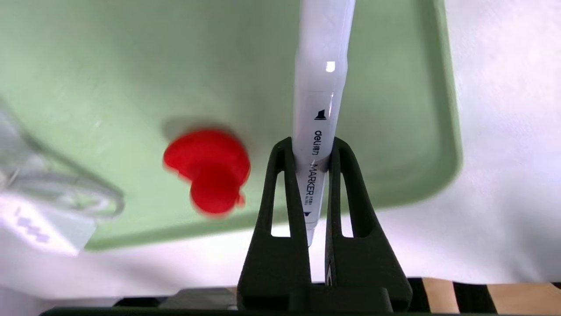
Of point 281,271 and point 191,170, point 281,271 is higher.
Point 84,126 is 0 inches above the table.
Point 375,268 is 4 inches above the table.
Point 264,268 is 4 inches above the table.
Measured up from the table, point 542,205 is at 0 inches.
